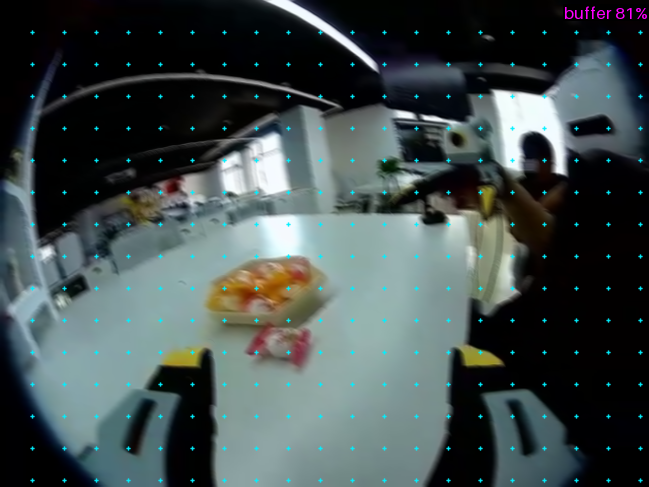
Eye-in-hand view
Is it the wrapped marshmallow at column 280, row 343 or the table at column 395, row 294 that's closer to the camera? wrapped marshmallow
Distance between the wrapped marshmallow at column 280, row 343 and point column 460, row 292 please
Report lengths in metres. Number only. 0.26
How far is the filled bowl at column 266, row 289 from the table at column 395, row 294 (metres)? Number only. 0.20
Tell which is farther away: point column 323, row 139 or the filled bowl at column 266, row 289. point column 323, row 139
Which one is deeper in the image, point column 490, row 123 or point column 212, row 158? point column 212, row 158
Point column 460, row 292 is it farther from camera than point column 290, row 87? no
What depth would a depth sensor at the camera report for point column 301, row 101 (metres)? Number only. 3.73
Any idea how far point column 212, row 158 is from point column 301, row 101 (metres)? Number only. 3.08
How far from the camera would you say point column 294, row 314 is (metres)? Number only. 0.30
